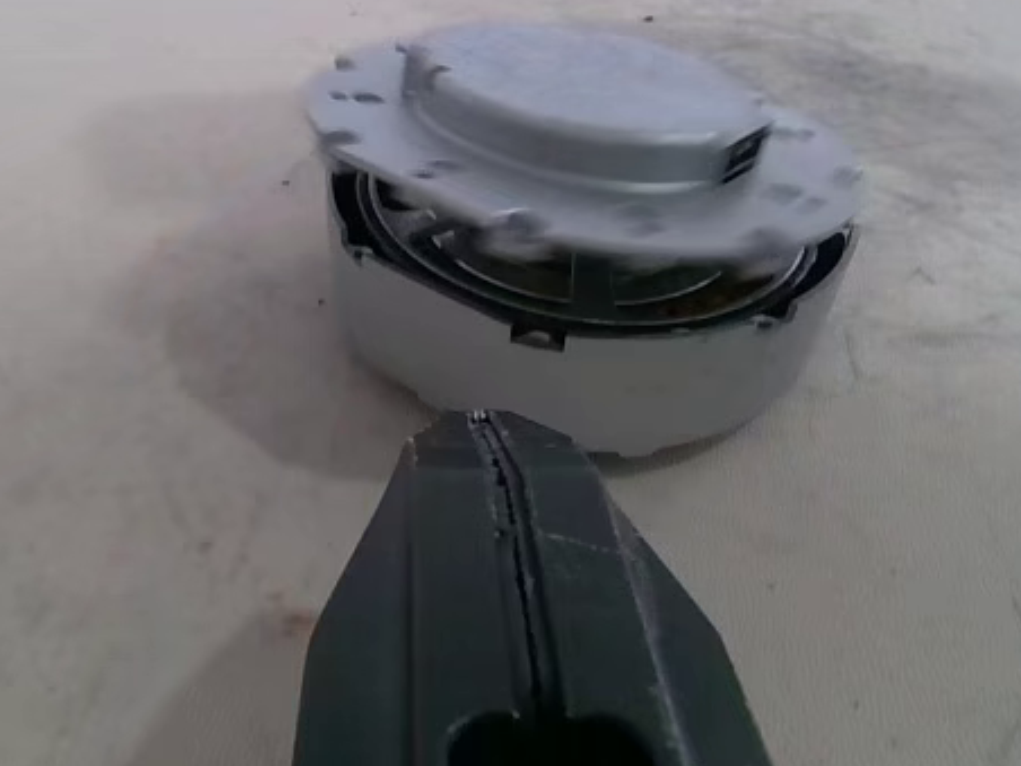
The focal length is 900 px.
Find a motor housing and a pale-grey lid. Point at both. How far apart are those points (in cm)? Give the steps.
Motor housing: pixel (581, 364), depth ≈ 11.1 cm
Pale-grey lid: pixel (581, 116), depth ≈ 11.2 cm
Offset across the image ≈ 3.1 cm
Depth offset = 11.2 − 11.1 = 0.1 cm
Total distance = √(offset across the image² + depth offset²) = √(3.1² + 0.1²) = 3.1 cm
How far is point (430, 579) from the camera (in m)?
0.065
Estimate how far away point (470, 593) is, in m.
0.063
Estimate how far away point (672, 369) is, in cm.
11.3
